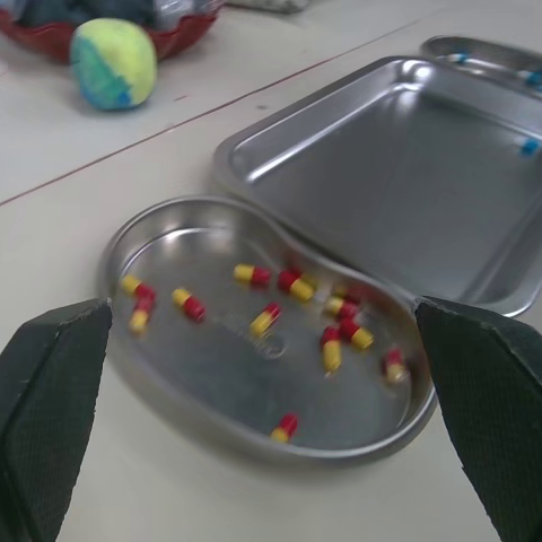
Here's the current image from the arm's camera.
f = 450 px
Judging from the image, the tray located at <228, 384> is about 16.9 centimetres long.
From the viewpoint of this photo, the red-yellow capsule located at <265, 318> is 23.1 centimetres away.
